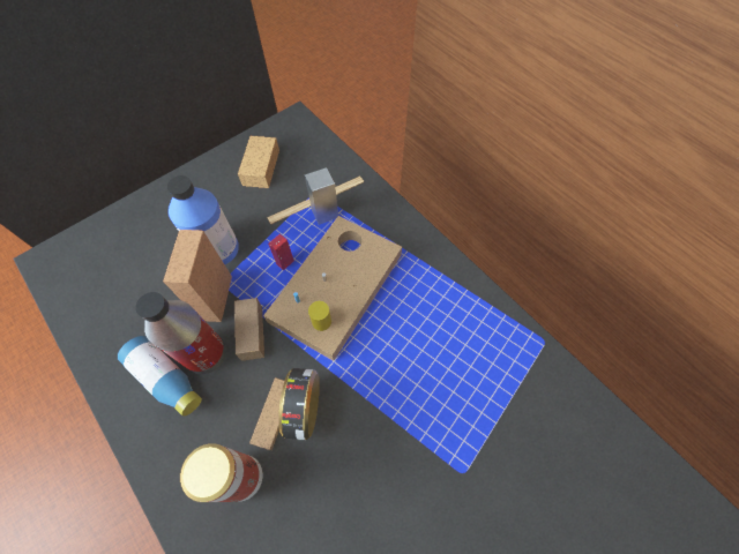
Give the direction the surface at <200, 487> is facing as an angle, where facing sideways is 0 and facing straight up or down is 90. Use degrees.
90

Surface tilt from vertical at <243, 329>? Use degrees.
90

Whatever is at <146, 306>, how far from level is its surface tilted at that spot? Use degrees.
0

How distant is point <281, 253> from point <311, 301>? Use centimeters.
8.6

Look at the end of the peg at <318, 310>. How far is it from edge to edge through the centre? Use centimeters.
2.8

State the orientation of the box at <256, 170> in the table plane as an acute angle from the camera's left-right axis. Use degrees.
83

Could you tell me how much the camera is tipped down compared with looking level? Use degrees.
63

